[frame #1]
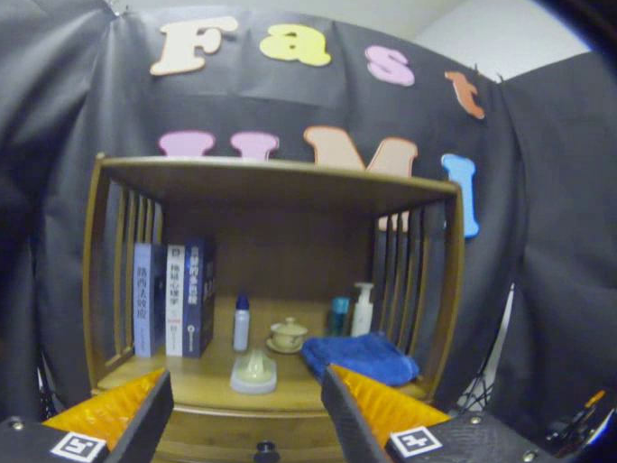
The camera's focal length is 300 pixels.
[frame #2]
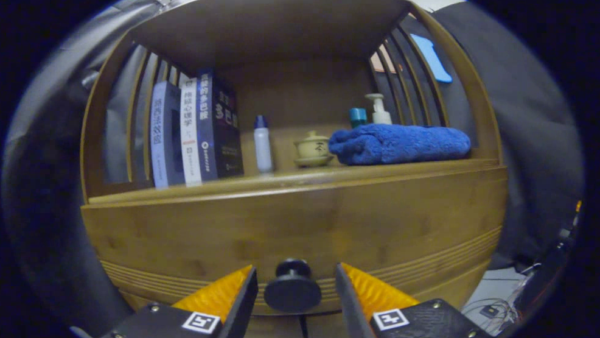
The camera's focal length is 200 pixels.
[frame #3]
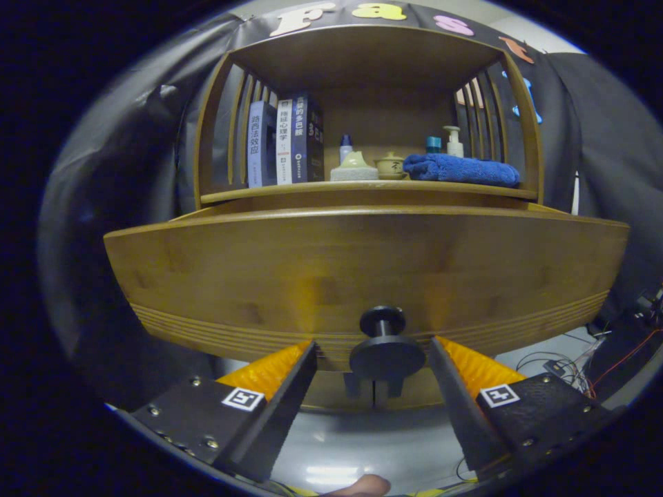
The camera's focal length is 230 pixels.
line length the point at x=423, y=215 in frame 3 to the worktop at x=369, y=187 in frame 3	189 mm.
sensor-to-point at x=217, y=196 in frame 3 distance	311 mm.
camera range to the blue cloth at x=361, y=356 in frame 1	463 mm.
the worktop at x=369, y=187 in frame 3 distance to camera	283 mm.
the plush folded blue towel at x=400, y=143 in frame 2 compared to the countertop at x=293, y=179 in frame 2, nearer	The countertop.
